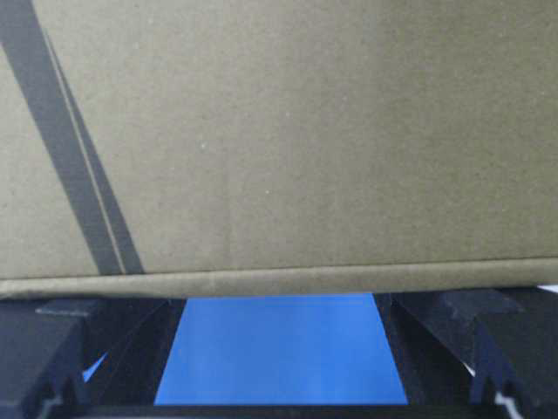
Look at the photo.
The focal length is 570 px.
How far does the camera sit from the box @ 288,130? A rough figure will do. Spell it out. Nine centimetres.
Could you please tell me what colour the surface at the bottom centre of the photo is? Bright blue
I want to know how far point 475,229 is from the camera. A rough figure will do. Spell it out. Ten centimetres.
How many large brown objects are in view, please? There is one large brown object.
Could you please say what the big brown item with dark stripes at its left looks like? A cardboard box
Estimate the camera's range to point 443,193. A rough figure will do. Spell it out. Ten centimetres.
